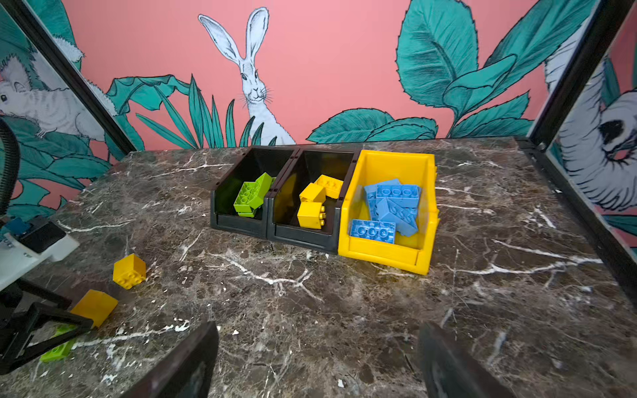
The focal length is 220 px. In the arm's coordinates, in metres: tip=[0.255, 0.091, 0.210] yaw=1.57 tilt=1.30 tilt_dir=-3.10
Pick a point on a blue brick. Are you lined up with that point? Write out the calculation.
Blue brick: pixel (379, 231)
Where the gripper would land if it went straight down: below the picture
Error right in the picture ≈ 0.072 m
Error up in the picture ≈ 0.179 m
Picture right, in the arm's axes = (cos(yaw), sin(yaw)) = (cos(1.57), sin(1.57)) = (0.001, 1.000)
Picture up, in the arm's axes = (-sin(yaw), cos(yaw)) = (-1.000, 0.001)
Move = error right × picture right + error up × picture up = 0.072 × (0.001, 1.000) + 0.179 × (-1.000, 0.001) = (-0.179, 0.072) m
Target = tip + move = (0.255, 0.091) + (-0.179, 0.072) = (0.076, 0.163) m
Distance to move = √((-0.179)² + 0.072²) = 0.193 m
Lined up (within 0.02 m)? 0.193 ≥ 0.02, so no
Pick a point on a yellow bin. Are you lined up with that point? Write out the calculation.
Yellow bin: pixel (379, 166)
Where the gripper would land if it went straight down: below the picture
Error right in the picture ≈ 0.098 m
Error up in the picture ≈ 0.301 m
Picture right, in the arm's axes = (cos(yaw), sin(yaw)) = (cos(1.57), sin(1.57)) = (0.001, 1.000)
Picture up, in the arm's axes = (-sin(yaw), cos(yaw)) = (-1.000, 0.001)
Move = error right × picture right + error up × picture up = 0.098 × (0.001, 1.000) + 0.301 × (-1.000, 0.001) = (-0.301, 0.098) m
Target = tip + move = (0.255, 0.091) + (-0.301, 0.098) = (-0.046, 0.189) m
Distance to move = √((-0.301)² + 0.098²) = 0.317 m
Lined up (within 0.02 m)? 0.317 ≥ 0.02, so no
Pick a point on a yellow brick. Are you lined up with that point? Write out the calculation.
Yellow brick: pixel (129, 270)
Where the gripper would land if it went straight down: below the picture
Error right in the picture ≈ -0.335 m
Error up in the picture ≈ 0.172 m
Picture right, in the arm's axes = (cos(yaw), sin(yaw)) = (cos(1.57), sin(1.57)) = (0.001, 1.000)
Picture up, in the arm's axes = (-sin(yaw), cos(yaw)) = (-1.000, 0.001)
Move = error right × picture right + error up × picture up = -0.335 × (0.001, 1.000) + 0.172 × (-1.000, 0.001) = (-0.172, -0.335) m
Target = tip + move = (0.255, 0.091) + (-0.172, -0.335) = (0.083, -0.244) m
Distance to move = √((-0.172)² + (-0.335)²) = 0.377 m
Lined up (within 0.02 m)? 0.377 ≥ 0.02, so no
